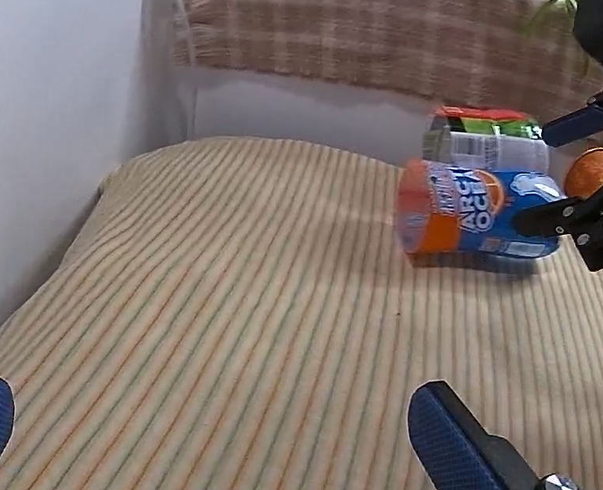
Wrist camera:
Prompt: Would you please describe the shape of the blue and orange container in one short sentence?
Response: It is roughly cylindrical.

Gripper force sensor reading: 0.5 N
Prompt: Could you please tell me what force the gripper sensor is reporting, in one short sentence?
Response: The gripper force sensor is reporting 0.5 N.

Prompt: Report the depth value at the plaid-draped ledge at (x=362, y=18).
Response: approximately 41.1cm

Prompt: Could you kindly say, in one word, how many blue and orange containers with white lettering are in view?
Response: One

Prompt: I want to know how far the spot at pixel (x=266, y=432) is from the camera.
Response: approximately 20.4cm

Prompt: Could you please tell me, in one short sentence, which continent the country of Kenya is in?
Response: Kenya is in Africa.

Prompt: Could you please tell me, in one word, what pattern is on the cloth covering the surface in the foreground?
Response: Striped

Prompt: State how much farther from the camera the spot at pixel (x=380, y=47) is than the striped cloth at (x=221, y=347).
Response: approximately 18.3cm

